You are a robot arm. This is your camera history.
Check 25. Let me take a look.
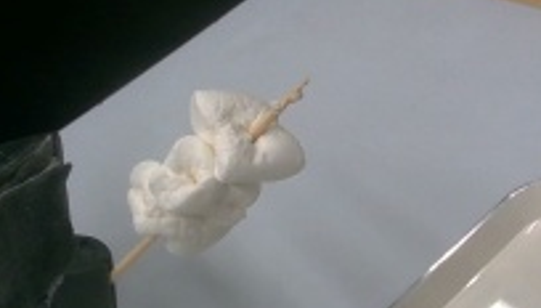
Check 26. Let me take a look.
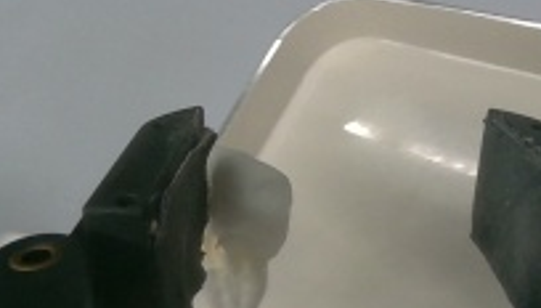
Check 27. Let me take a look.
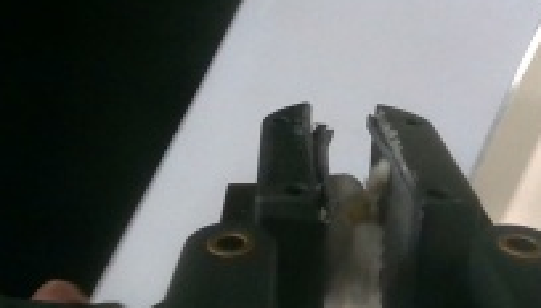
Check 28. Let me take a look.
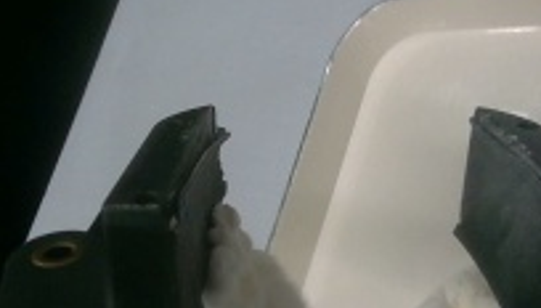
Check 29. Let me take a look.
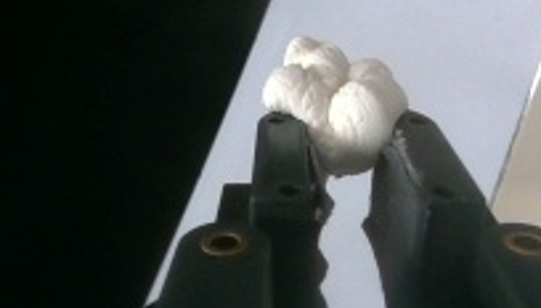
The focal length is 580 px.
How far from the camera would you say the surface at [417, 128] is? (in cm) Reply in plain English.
Close to 9.6 cm.
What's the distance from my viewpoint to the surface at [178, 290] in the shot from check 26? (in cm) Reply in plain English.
Roughly 8.1 cm.
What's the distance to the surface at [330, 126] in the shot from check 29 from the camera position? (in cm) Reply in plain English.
Its depth is about 10.2 cm.
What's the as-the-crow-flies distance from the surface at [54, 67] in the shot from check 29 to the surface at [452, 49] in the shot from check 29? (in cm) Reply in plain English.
Roughly 80.0 cm.
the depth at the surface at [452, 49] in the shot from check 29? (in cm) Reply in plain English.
Somewhere near 26.0 cm.
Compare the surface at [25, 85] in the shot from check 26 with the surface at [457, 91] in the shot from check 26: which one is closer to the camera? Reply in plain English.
That's the surface at [457, 91] in the shot from check 26.
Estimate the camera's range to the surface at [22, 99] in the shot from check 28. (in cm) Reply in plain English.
About 93.9 cm from the camera.
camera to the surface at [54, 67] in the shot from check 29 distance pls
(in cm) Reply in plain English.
The camera is 92.8 cm from the surface at [54, 67] in the shot from check 29.
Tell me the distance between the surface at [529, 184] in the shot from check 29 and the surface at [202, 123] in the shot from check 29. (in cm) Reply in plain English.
Around 82.3 cm.
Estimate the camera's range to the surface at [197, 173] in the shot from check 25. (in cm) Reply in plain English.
Its depth is about 14.8 cm.
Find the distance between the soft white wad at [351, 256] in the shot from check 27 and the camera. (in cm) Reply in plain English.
I'd say 9.4 cm.
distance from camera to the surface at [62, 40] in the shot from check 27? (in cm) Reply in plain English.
92.9 cm from the camera.
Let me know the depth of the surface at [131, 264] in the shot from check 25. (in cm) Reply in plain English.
Somewhere near 33.1 cm.
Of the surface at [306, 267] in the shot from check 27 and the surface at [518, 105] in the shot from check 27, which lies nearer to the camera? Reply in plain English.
Going with the surface at [306, 267] in the shot from check 27.
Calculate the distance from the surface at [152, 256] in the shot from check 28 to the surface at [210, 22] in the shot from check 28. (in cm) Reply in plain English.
My estimate is 30.4 cm.
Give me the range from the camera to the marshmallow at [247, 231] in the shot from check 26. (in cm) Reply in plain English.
The camera is 11.5 cm from the marshmallow at [247, 231] in the shot from check 26.
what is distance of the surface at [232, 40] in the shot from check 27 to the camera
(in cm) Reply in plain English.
Its depth is about 48.4 cm.
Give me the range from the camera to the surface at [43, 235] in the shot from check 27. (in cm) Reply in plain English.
The depth is 99.5 cm.
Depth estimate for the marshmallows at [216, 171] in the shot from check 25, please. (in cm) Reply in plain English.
Approximately 14.5 cm.
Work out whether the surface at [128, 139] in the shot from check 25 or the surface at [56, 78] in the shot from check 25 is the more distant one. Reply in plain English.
The surface at [56, 78] in the shot from check 25 is farther.
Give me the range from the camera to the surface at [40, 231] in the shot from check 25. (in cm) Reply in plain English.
Around 7.9 cm.
